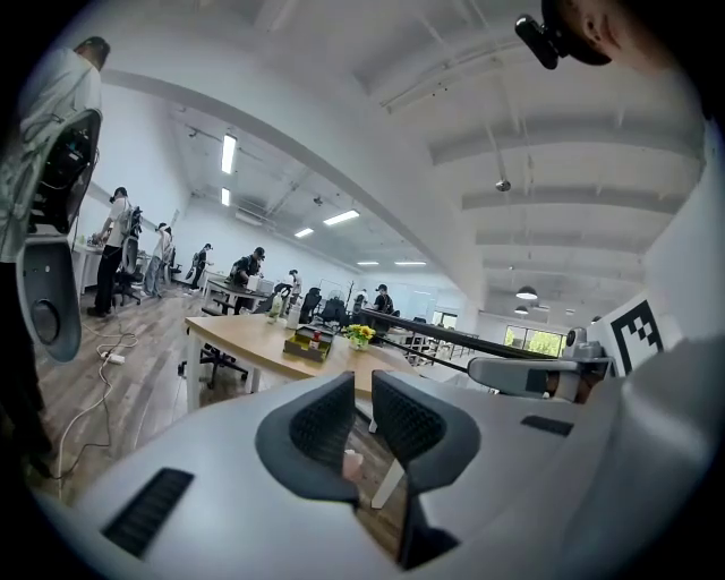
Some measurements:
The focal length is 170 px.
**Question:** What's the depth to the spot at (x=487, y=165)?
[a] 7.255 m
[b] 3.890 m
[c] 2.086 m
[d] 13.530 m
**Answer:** c

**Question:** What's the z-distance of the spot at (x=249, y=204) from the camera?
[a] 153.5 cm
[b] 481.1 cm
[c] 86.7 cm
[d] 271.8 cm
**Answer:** b

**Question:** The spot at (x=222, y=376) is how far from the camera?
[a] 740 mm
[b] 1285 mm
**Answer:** b

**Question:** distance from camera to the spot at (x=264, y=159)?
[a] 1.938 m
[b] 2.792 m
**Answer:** b

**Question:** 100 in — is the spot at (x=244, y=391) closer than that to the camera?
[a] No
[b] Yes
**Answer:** b

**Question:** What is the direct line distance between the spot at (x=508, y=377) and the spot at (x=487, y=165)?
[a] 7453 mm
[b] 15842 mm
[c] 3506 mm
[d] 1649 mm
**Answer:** c

